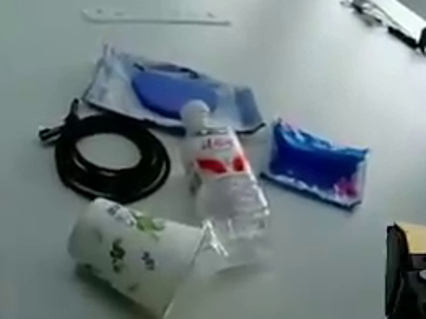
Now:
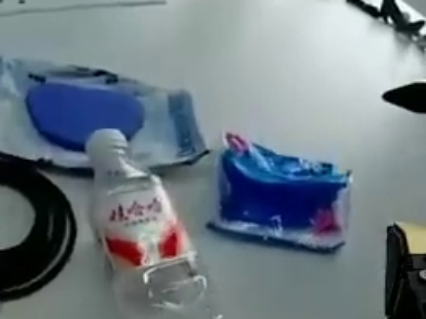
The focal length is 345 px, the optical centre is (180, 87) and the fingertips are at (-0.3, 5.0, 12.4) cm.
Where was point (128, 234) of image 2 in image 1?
[214, 157]
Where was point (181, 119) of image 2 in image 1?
[244, 106]
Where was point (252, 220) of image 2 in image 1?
[293, 176]
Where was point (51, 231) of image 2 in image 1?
[154, 162]
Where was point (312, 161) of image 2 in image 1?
[340, 146]
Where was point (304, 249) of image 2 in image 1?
[329, 203]
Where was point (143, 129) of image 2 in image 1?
[217, 110]
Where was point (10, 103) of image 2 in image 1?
[121, 82]
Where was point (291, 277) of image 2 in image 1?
[320, 220]
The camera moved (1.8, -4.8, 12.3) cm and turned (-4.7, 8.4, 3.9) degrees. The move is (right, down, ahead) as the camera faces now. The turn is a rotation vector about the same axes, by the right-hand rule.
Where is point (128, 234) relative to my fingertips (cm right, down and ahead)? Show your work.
In image 1: (214, 157)
Lens distortion: too large to triangulate
Estimated depth ≈ 18.0 cm
Right of the camera ≈ -2.9 cm
Down from the camera ≈ 8.3 cm
From the fingertips = (right, down, depth) - fingertips = (-2.9, 8.3, 18.0) - (-0.3, 5.0, 12.4) = (-2.6, 3.3, 5.6) cm
If I closed now, would that point be between the fingertips? no
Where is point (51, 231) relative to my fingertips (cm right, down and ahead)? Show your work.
In image 1: (154, 162)
Lens distortion: too large to triangulate
Estimated depth ≈ 20.9 cm
Right of the camera ≈ -8.8 cm
Down from the camera ≈ 9.9 cm
From the fingertips = (right, down, depth) - fingertips = (-8.8, 9.9, 20.9) - (-0.3, 5.0, 12.4) = (-8.5, 4.9, 8.5) cm
If I closed now, would that point be between the fingertips? no
